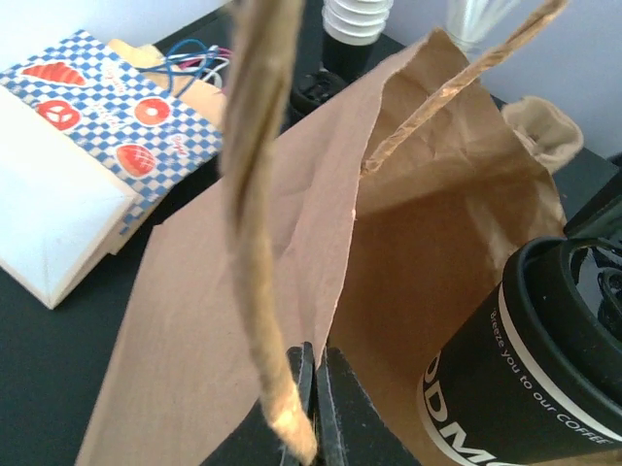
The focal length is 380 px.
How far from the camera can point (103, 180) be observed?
0.394m

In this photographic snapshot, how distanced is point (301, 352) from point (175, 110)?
47.0 cm

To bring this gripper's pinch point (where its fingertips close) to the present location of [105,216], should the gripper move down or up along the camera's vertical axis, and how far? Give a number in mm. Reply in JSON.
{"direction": "up", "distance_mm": 53}

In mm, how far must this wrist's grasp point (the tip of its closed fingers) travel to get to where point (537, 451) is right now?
120

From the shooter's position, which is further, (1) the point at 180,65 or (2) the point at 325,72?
(1) the point at 180,65

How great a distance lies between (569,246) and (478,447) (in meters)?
0.099

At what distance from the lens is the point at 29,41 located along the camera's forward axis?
1.556 ft

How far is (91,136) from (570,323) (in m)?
0.494

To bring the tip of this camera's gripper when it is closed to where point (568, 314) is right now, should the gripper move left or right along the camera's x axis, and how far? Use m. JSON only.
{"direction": "right", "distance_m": 0.088}

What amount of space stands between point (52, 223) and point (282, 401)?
0.418 metres

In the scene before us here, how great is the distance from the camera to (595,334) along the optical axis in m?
0.123

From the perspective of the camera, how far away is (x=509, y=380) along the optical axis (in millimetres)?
145

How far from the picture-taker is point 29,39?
0.473 metres

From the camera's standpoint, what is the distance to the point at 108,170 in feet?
1.306

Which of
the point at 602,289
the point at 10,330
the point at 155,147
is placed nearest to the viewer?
the point at 602,289

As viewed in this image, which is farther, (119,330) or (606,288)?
(119,330)

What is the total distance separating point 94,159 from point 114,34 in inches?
10.86

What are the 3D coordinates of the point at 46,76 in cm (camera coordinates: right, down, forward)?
(-33.5, -20.2, 47.4)

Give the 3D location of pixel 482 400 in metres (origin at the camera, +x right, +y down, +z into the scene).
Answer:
(0.073, 0.070, 0.161)

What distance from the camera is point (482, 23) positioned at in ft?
1.645

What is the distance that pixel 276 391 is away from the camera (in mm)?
67

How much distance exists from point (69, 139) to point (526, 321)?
1.494 ft

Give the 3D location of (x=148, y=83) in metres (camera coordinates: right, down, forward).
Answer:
(-0.215, -0.201, 0.496)

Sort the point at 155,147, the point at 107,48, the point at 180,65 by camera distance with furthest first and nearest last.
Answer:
the point at 180,65
the point at 107,48
the point at 155,147

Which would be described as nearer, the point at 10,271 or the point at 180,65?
the point at 10,271

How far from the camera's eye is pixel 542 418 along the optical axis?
13.9cm

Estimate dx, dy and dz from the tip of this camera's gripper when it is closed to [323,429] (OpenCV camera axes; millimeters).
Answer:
(1, -4, -39)
